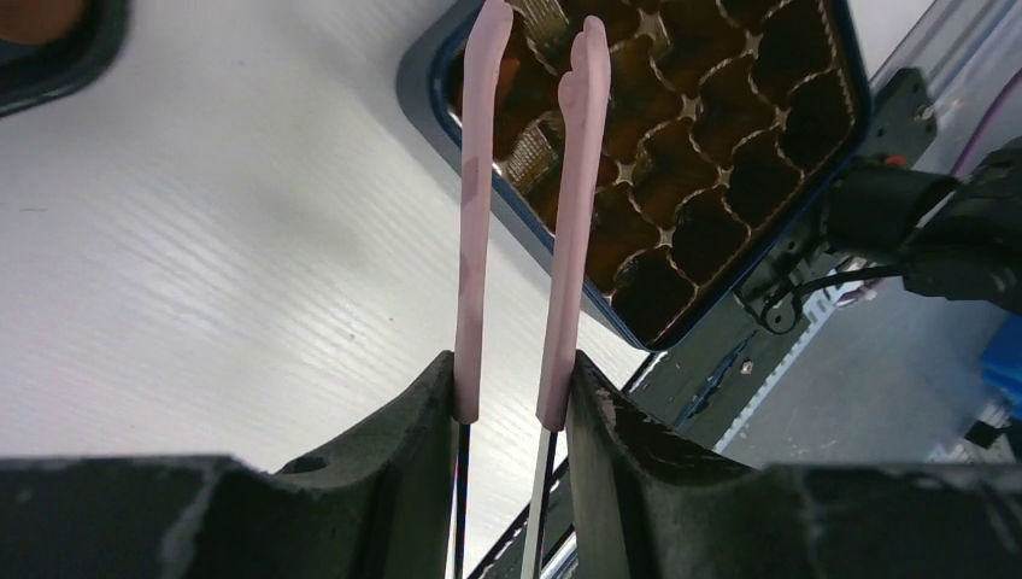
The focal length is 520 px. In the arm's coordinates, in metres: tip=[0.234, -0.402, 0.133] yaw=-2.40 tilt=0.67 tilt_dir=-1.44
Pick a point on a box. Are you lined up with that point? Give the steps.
Box: pixel (722, 169)
Spot straight below the gripper: (411, 251)
Gap right in the image ≈ 0.145 m
Gap up in the image ≈ 0.037 m
Image right, in the arm's axes = (cos(yaw), sin(yaw)) = (cos(-2.40), sin(-2.40)) = (-0.737, -0.675)
Image up, in the arm's axes = (-sin(yaw), cos(yaw)) = (0.675, -0.737)
Move = gap right × image right + gap up × image up = 0.145 × (-0.737, -0.675) + 0.037 × (0.675, -0.737) = (-0.082, -0.125) m
Target = tip + move = (0.234, -0.402) + (-0.082, -0.125) = (0.152, -0.527) m
Distance to move = √((-0.082)² + (-0.125)²) = 0.149 m
Lined up (within 0.02 m)? 0.149 ≥ 0.02, so no
